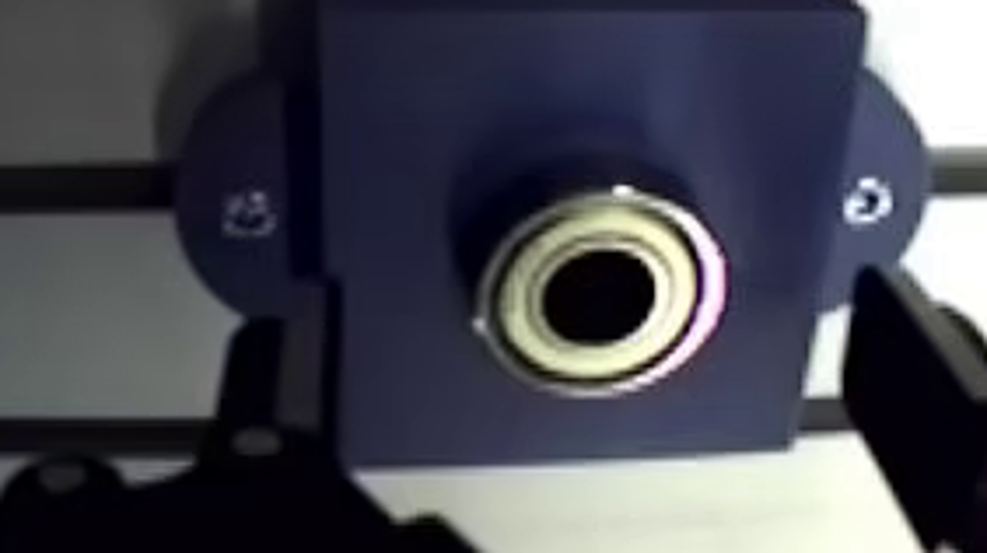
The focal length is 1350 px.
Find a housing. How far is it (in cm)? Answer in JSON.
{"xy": [411, 99], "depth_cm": 17.7}
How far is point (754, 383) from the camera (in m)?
0.199
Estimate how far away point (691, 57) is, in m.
0.176
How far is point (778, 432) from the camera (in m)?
0.204
